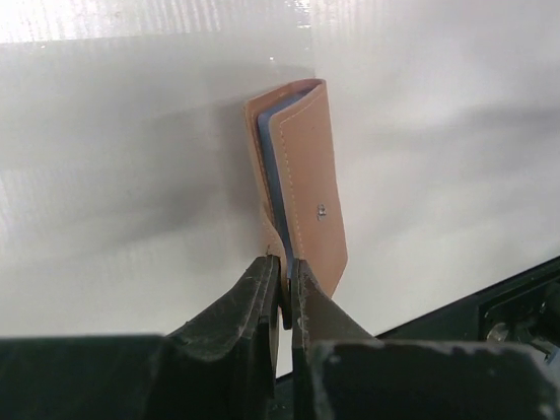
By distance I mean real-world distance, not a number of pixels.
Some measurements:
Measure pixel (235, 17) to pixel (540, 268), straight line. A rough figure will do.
about 36 centimeters

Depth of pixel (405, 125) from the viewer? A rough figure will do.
about 25 centimeters

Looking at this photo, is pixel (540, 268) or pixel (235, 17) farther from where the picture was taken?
pixel (540, 268)

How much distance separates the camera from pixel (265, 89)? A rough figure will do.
about 21 centimeters

